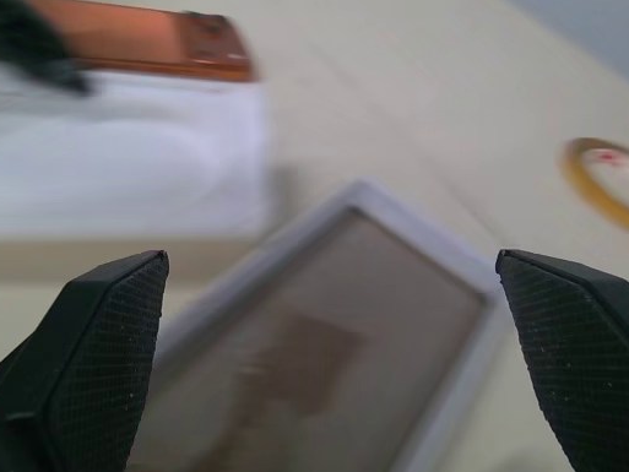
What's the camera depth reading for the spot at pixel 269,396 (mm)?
175
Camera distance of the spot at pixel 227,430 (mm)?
162
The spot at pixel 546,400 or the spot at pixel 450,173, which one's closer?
spot at pixel 546,400
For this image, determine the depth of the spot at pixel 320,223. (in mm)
248
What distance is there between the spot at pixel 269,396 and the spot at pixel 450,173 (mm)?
205
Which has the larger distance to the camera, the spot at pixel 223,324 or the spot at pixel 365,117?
spot at pixel 365,117
